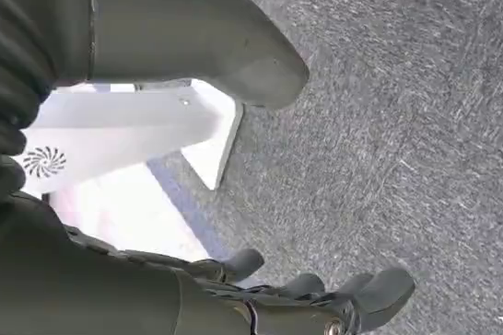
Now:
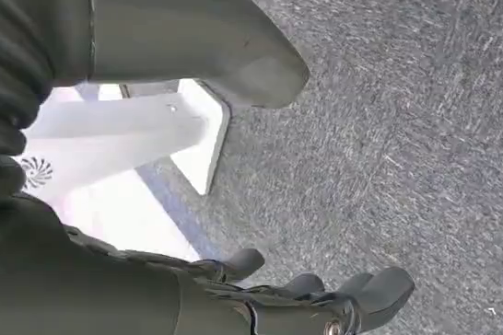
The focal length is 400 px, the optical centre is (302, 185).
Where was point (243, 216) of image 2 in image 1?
[252, 213]
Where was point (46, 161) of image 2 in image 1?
[59, 151]
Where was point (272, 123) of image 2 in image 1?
[285, 122]
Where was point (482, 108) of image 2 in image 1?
[501, 115]
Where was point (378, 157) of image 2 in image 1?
[392, 161]
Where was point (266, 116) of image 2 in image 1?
[279, 114]
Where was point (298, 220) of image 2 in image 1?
[307, 220]
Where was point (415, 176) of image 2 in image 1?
[430, 181]
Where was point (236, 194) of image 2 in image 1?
[246, 191]
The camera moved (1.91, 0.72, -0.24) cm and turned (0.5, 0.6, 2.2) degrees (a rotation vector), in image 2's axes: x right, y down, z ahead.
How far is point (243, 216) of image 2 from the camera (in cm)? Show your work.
Same point in image 1: (252, 213)
Lens distortion: small
Corrected for the turn = (252, 213) rotated by (-0.5, -0.6, -2.2) degrees = (249, 219)
Parallax in x = 249 − 243 = 6 px, too small to triangulate
Estimated depth ≈ 126.9 cm
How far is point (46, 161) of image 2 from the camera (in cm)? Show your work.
Same point in image 1: (59, 151)
Lens distortion: small
Corrected for the turn = (59, 151) rotated by (-0.5, -0.6, -2.2) degrees = (52, 164)
Parallax in x = 52 − 46 = 6 px, too small to triangulate
Estimated depth ≈ 99.4 cm
